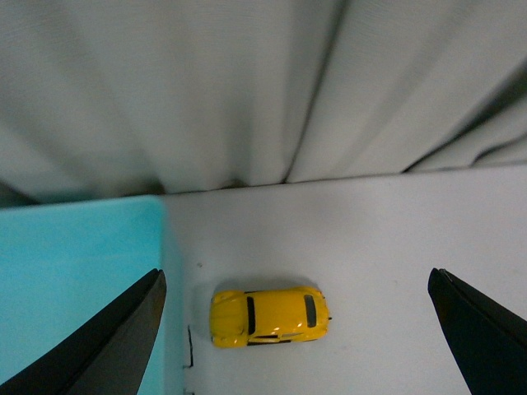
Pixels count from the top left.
Prompt: Is the target, the teal box near (74,271), left or right of where the fingers are?
Response: left

Prompt: up or down, tool frame, gripper line to the teal box near (74,271), how far
Answer in metres. Positive means down.
Response: +0.137

Prompt: After going 0.2 m forward, am I still short of the yellow beetle toy near (268,316)?
Response: No

Prompt: If we only count the gripper's forward direction, how far is the teal box near (74,271) from the fingertips, in metres?
Response: 0.153

Prompt: The yellow beetle toy near (268,316): how far above or below the gripper axis, as the wrist camera sees it, in metres? Count down as positive.
Response: +0.138

